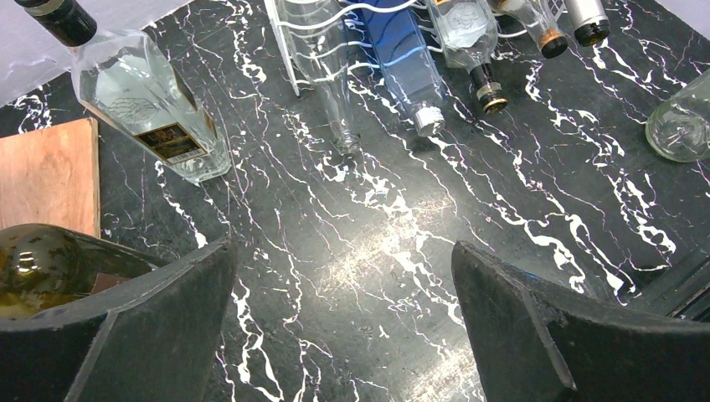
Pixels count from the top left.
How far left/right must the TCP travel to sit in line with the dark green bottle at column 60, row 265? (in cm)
left: 20.3 centimetres
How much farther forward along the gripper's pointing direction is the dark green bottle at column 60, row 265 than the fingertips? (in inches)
1.9 inches
